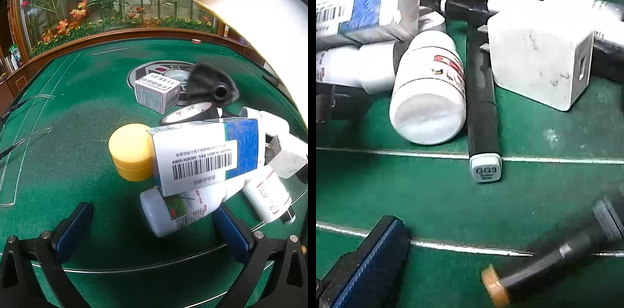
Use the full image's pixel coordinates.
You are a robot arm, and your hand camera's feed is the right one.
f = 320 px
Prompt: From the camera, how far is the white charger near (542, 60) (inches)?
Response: 5.5 in

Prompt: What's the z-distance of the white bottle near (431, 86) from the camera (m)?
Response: 0.133 m

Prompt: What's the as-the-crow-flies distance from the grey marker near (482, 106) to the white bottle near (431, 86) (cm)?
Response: 2.6 cm

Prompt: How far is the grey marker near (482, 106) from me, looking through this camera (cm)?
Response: 14.2 cm

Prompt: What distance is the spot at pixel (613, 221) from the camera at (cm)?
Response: 10.3 cm

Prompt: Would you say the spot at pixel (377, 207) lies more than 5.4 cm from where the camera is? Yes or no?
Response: yes

